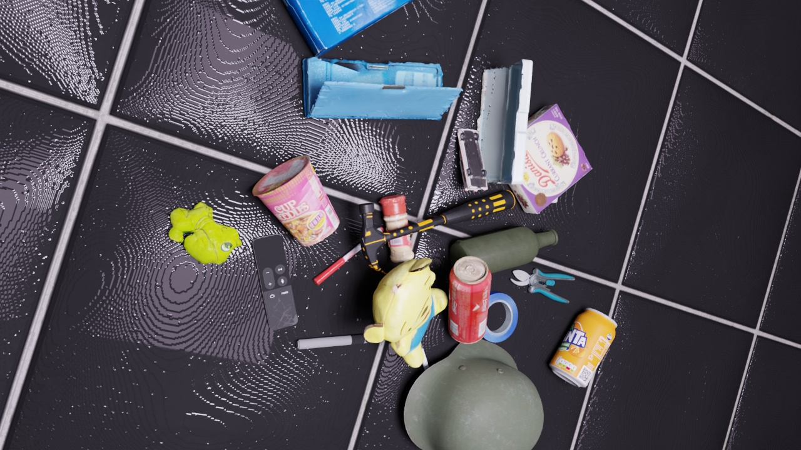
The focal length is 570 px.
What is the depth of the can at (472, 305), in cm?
96.1
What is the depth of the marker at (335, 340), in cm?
93.3
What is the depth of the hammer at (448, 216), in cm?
95.4
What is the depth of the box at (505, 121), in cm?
95.7
